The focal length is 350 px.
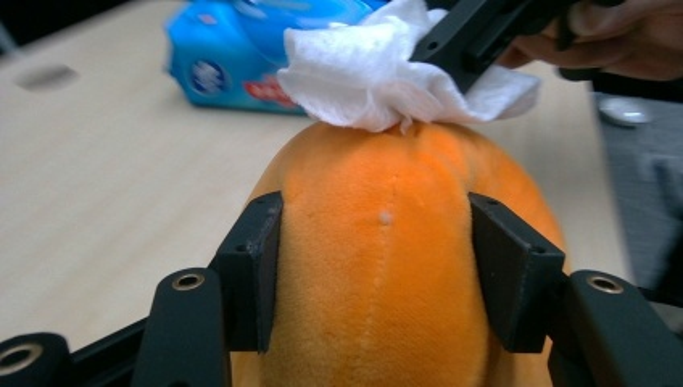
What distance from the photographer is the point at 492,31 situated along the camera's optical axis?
100mm

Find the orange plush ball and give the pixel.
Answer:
(387,266)

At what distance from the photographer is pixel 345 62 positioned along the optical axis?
0.292ft

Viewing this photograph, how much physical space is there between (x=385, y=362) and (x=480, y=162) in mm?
59

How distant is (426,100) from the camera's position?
0.334 feet

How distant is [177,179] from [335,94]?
0.628 ft

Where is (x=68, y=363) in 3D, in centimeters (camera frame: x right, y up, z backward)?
(-4.3, -2.7, -5.4)

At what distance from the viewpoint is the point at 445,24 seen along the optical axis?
9.8cm

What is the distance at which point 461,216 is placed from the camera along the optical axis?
0.088m

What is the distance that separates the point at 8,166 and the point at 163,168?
0.397 feet

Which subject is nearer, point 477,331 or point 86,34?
point 477,331

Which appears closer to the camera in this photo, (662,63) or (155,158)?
(662,63)

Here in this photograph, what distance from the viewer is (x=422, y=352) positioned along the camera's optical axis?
2.82 inches

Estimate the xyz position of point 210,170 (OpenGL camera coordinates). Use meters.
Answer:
(-0.096, 0.017, -0.255)

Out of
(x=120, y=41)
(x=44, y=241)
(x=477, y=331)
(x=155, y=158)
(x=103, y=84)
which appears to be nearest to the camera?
(x=477, y=331)

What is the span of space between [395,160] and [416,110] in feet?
0.085

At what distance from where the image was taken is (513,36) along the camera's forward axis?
0.103m

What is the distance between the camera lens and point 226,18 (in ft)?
0.885
